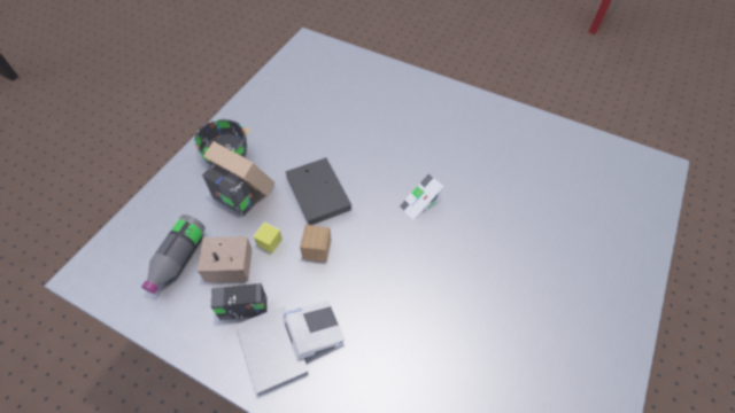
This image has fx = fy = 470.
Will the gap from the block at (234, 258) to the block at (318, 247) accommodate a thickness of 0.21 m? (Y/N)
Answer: N
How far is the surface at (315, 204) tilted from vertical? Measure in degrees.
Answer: 90°
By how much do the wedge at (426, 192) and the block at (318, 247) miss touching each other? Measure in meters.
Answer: 0.17 m
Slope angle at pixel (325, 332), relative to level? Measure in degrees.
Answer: 18°
